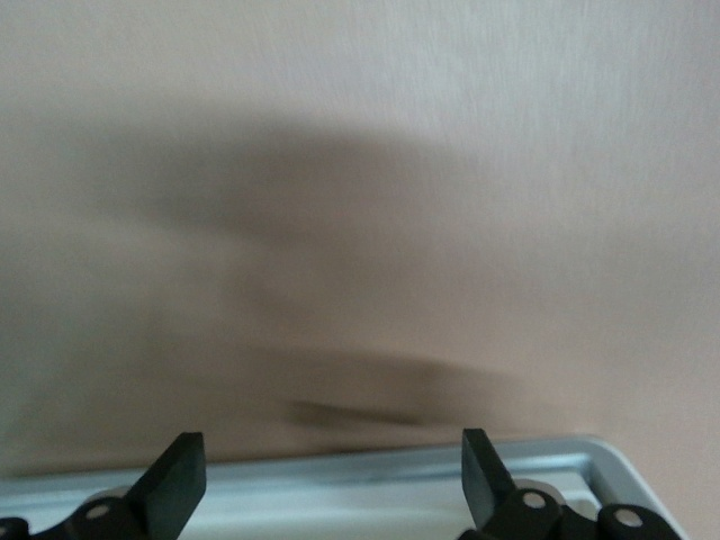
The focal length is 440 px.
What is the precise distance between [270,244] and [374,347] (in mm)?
55

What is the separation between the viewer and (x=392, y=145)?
5.53 inches

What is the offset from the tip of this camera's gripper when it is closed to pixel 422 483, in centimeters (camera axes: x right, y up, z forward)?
(3.4, -2.2, 1.2)

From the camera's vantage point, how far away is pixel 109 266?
0.157m

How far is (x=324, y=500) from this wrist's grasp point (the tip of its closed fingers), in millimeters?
32

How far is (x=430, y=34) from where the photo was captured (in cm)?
12.8

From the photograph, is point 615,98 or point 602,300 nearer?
point 615,98

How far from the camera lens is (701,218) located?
0.484 feet

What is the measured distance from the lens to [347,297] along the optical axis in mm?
161

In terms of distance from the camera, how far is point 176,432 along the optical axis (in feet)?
0.610

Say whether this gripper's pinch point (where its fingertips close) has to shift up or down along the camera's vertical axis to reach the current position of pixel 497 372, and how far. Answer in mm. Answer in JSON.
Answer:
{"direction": "up", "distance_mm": 23}

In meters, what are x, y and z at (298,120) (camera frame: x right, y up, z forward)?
(-0.021, 0.049, 0.138)

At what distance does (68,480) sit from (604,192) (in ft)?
0.806

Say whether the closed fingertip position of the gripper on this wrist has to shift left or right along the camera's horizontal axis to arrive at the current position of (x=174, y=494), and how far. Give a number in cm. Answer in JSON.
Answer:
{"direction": "left", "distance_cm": 4.5}

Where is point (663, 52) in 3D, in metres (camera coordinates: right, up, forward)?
(0.089, 0.066, 0.129)

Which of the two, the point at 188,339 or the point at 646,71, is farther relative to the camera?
the point at 188,339

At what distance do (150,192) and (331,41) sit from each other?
78mm

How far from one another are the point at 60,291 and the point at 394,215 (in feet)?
0.418

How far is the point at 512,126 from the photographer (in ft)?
0.451

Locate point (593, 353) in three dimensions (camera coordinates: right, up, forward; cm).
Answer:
(8.9, -3.1, 16.8)

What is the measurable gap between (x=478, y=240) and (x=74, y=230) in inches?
5.59

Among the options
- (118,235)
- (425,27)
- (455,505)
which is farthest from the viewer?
(455,505)

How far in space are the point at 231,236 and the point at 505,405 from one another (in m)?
0.127

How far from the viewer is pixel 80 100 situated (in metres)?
0.137

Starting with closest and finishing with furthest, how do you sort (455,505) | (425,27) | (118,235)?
(425,27) < (118,235) < (455,505)

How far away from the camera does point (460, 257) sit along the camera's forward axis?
0.506ft
